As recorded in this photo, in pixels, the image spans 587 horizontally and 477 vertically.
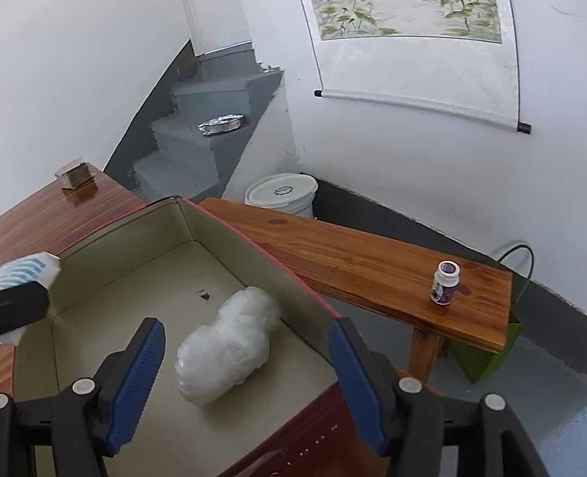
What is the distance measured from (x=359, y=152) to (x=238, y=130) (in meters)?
0.524

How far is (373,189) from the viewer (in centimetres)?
124.2

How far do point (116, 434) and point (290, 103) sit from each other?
4.793 feet

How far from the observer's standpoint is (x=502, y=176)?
2.504 feet

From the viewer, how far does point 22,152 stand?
1326 mm

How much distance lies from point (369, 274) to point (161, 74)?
6.148 ft

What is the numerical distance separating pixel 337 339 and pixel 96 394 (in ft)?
0.247

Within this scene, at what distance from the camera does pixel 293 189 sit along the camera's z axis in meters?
1.308

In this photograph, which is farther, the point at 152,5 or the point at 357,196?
the point at 152,5

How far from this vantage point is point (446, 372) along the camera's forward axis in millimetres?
849

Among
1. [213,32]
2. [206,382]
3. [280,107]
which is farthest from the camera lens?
[213,32]

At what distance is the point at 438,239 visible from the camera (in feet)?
3.540

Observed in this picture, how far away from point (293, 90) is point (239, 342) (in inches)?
52.77

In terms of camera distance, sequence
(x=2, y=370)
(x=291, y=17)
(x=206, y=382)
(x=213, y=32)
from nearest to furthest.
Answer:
(x=206, y=382) → (x=2, y=370) → (x=291, y=17) → (x=213, y=32)

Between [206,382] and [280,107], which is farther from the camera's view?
[280,107]

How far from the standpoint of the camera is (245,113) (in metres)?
1.321

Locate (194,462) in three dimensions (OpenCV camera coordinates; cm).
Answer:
(-4.9, 12.4, 13.5)

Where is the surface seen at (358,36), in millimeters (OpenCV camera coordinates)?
(239, -661, 876)

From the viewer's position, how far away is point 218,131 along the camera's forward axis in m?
1.266

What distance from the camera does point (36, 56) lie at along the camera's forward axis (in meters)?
1.156

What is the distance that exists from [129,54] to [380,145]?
163.0 centimetres

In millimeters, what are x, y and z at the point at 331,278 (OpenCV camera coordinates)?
(86, 88, 702)

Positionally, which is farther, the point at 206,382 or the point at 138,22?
the point at 138,22
